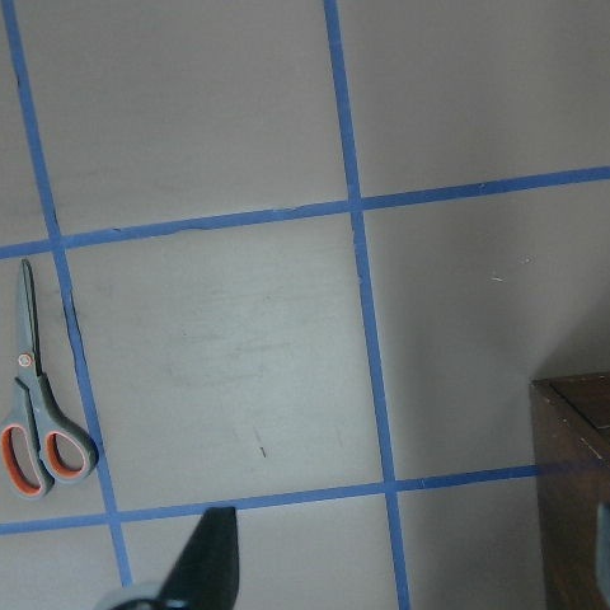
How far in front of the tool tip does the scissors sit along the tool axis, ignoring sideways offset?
About 32.6 cm along the axis.
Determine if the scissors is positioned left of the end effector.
Yep.
